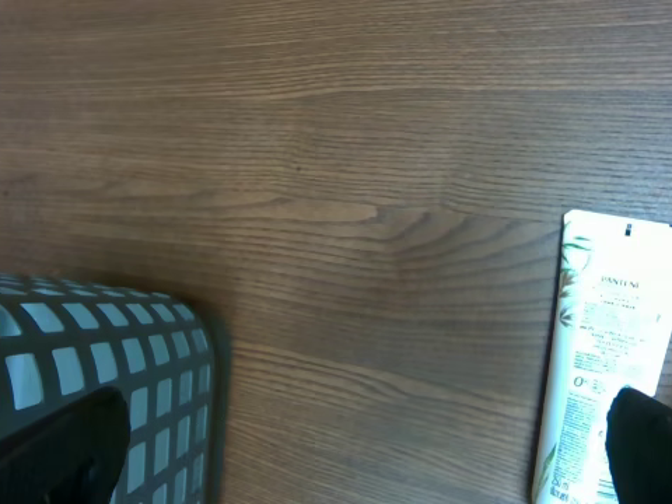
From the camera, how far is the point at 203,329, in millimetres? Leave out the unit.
346

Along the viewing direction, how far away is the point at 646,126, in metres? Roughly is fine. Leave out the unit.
0.28

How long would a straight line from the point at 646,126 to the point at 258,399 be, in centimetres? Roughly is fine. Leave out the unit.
35

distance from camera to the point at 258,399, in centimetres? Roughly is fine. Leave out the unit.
38

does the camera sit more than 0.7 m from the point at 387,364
nope

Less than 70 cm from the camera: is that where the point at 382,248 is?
yep

